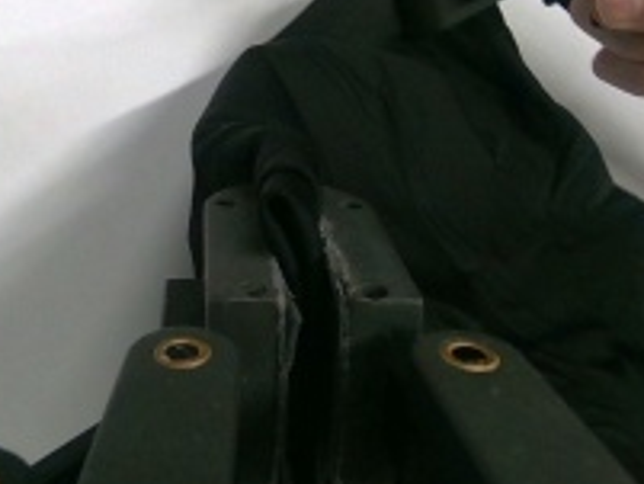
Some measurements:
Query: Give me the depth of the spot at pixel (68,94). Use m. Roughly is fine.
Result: 0.17
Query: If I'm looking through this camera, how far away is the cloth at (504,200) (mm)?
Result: 240
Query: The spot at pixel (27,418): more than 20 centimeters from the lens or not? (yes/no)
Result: No.
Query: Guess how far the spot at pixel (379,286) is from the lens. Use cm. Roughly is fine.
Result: 9
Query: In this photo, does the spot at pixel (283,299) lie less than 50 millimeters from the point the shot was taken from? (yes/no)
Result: No.
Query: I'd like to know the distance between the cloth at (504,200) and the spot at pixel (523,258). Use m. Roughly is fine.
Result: 0.02
